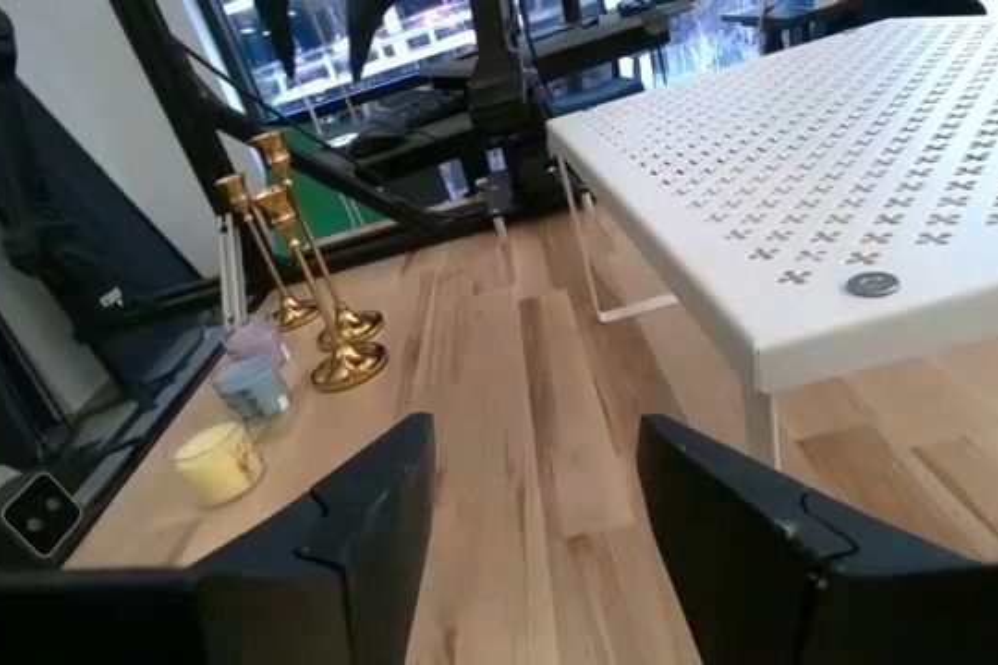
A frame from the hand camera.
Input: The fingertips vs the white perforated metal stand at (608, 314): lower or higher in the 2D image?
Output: Lower
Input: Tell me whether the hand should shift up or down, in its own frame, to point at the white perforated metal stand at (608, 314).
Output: Down
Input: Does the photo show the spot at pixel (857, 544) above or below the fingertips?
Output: Below
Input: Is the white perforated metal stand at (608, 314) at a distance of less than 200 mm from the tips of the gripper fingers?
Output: No
